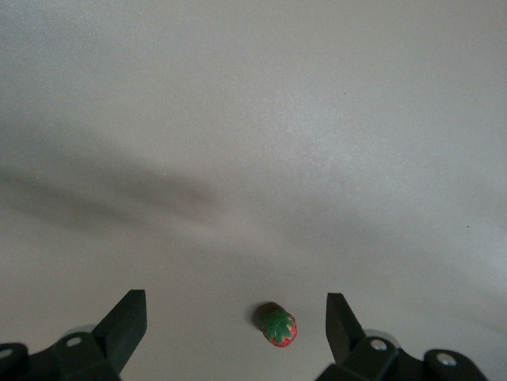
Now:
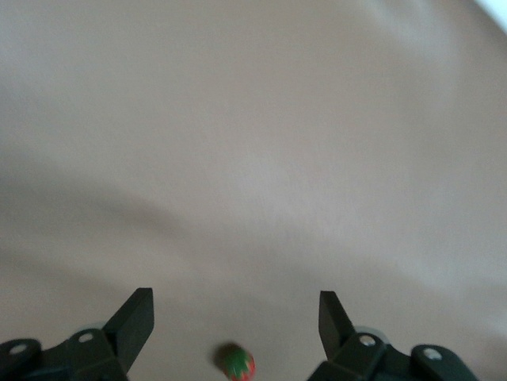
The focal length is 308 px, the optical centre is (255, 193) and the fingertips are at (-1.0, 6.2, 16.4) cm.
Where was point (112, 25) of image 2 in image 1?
out of view
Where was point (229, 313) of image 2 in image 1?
[270, 273]
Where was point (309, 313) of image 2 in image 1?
[360, 274]
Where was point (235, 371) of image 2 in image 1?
[276, 334]
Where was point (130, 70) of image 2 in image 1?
out of view
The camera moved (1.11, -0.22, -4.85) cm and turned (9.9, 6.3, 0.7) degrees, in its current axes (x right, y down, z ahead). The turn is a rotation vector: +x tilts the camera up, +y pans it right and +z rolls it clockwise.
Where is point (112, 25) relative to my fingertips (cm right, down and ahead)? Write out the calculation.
In image 1: out of view, so can't triangulate
Estimated depth ≈ 24.2 cm
Right of the camera ≈ -11.4 cm
Down from the camera ≈ -13.4 cm
From the fingertips = (right, down, depth) − fingertips = (-11.4, -13.4, 24.2) − (-1.0, 6.2, 16.4) = (-10.4, -19.6, 7.8) cm
Is that point where the fingertips would close? no
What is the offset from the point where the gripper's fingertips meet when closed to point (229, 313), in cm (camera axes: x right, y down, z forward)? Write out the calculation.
In image 1: (270, 273)
Lens distortion: small
Corrected for the turn = (270, 273) rotated by (-9.9, -6.3, -0.7) degrees = (237, 333)
Shift in y = 333 − 313 = 20 px
Pixels from centre = 333 − 193 = 140 px
Depth = (focal length × move down − pixels from centre × move ahead) / shift = (308 × (-0.22) − 140 × (-4.85)) / 20 = (-67.76 − (-679)) / 20 = 611.24 / 20 = 30.6 cm
Right of the camera = (x − centre x) × depth / focal length = (229 − 255) × 30.6 / 308 = -2.6 cm
Down from the camera = (y − centre y) × depth / focal length = (313 − 193) × 30.6 / 308 = 11.9 cm
From the fingertips = (right, down, depth) − fingertips = (-2.6, 11.9, 30.6) − (-1.0, 6.2, 16.4) = (-1.6, 5.7, 14.2) cm
Is that point where the fingertips would close? no
